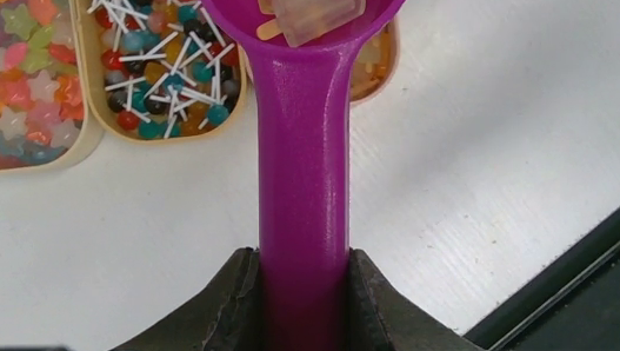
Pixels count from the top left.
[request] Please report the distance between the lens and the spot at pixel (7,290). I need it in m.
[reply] 0.368 m
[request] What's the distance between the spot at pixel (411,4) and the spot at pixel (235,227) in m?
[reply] 0.208 m
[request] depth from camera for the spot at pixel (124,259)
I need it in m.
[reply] 0.372 m
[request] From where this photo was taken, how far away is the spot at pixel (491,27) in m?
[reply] 0.381 m
